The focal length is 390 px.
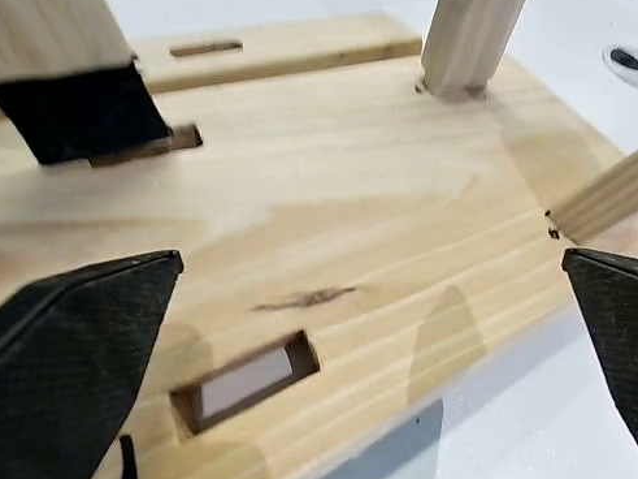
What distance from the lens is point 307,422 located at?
101mm

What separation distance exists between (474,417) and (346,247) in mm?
77

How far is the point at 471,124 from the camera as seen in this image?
0.578 feet

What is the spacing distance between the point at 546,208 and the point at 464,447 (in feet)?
0.313

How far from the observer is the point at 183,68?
0.178 metres

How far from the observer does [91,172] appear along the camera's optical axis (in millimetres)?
141

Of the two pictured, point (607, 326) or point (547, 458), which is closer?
point (607, 326)

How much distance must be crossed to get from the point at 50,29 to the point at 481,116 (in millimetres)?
162

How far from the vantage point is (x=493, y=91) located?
0.628 ft

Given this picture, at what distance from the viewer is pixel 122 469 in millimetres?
93

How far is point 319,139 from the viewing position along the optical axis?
161 millimetres

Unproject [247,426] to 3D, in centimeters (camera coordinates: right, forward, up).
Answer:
(-1.7, 10.0, -4.6)

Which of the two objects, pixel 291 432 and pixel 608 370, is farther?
pixel 291 432

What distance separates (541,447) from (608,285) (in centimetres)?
8.8

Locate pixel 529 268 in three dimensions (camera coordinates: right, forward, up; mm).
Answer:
(75, 133, -10)

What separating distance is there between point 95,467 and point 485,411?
0.397ft

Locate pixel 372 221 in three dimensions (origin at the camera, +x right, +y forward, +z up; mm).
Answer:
(19, 140, 6)

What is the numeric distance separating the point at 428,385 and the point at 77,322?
0.277 feet

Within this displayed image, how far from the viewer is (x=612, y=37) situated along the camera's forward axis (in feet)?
1.030

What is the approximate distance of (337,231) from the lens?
0.136m

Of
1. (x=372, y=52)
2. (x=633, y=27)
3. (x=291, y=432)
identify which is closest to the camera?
(x=291, y=432)

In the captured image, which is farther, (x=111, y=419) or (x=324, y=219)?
(x=324, y=219)

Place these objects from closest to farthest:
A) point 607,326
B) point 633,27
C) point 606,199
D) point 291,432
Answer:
point 607,326 < point 291,432 < point 606,199 < point 633,27
